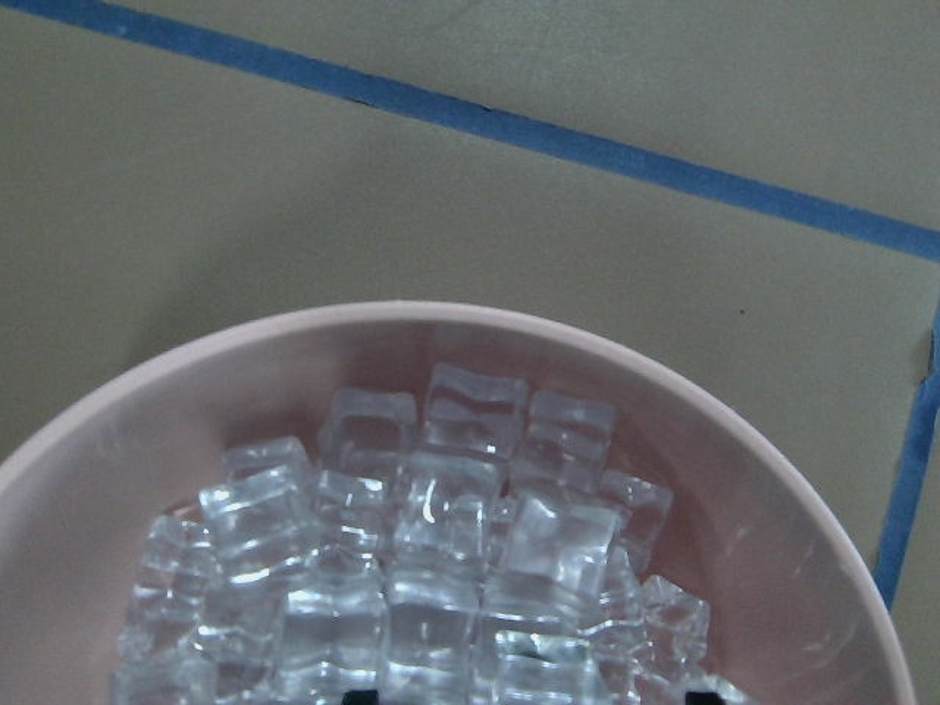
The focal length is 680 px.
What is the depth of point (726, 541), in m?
0.165
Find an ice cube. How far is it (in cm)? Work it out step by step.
Position in the image: (475, 410)
Edge pixels: (426, 402), (521, 422)
Size in pixels = √((521 - 426)² + (422 - 402)²) = 97 px
Real size ≈ 2.4 cm
Distance from the camera = focal length × real size / size in pixels = 680 × 2.4 / 97 = 16.8 cm
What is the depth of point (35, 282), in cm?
21.6
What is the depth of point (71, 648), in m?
0.166
